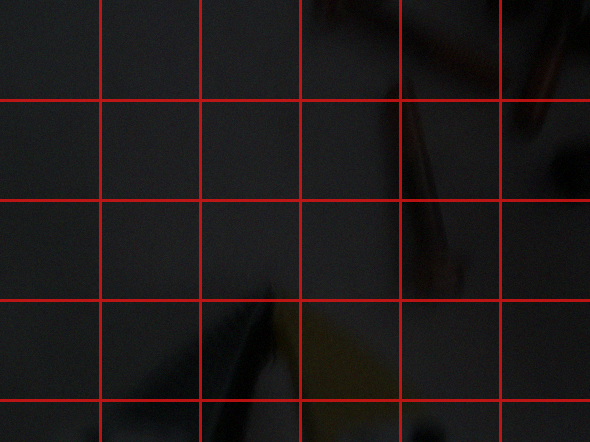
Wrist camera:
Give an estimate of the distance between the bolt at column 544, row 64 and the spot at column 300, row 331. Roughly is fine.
13cm
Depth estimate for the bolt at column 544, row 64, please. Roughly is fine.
15cm
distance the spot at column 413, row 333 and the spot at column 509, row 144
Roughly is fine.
8cm
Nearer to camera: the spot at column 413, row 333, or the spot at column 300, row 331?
the spot at column 300, row 331
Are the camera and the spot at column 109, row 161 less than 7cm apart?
no
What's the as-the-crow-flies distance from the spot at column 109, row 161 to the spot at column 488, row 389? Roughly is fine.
17cm
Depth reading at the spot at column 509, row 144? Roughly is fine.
15cm
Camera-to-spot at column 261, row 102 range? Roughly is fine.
17cm
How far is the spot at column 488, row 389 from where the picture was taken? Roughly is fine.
14cm
